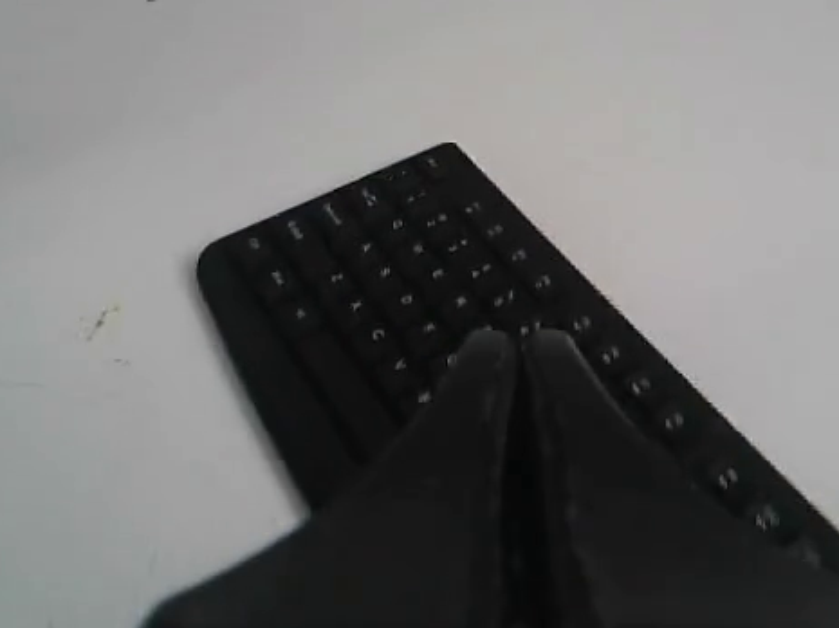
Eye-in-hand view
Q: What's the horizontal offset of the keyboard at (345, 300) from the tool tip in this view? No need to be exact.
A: 3 inches to the left or so.
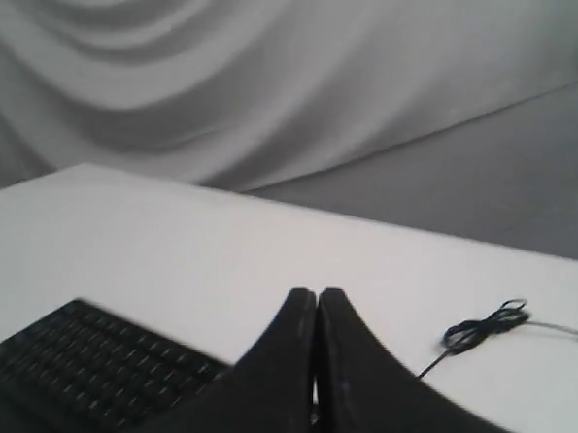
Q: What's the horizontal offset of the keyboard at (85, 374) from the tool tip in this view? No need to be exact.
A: 8 inches to the left or so.
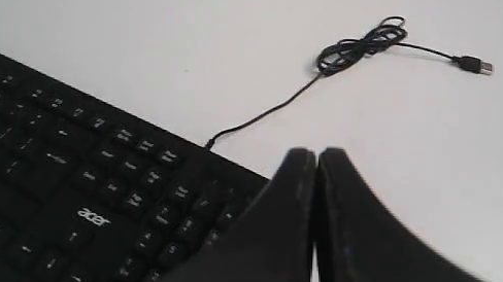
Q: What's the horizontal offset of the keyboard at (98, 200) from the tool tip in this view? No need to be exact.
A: 6 inches to the left or so.
